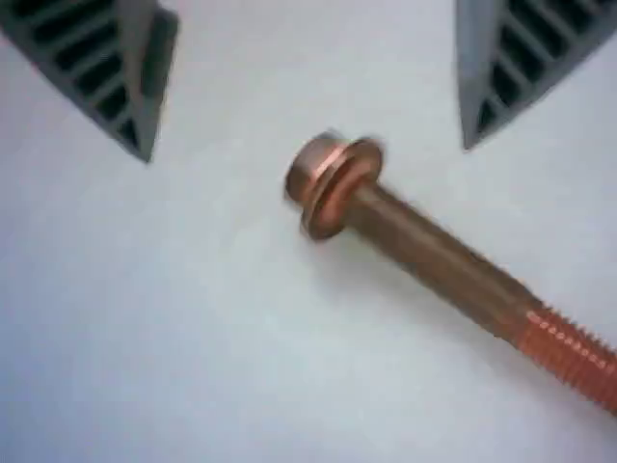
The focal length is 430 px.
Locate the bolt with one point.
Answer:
[424, 251]

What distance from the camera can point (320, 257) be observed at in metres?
0.212
